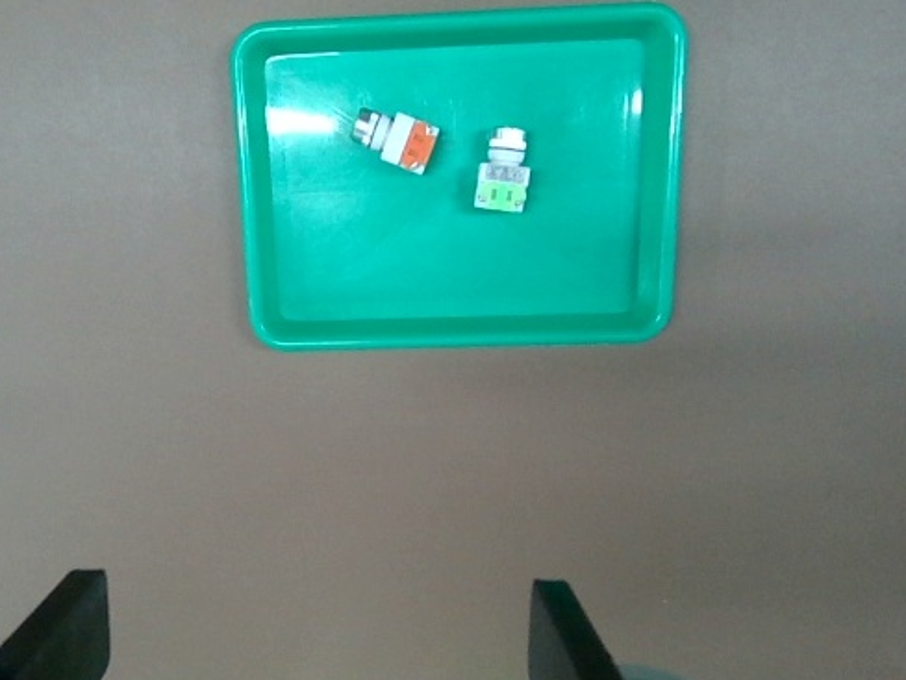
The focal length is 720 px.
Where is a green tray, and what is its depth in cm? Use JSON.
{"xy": [369, 252], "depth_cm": 59.3}
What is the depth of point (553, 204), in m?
0.575
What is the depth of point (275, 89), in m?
0.565
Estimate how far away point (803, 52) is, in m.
0.539
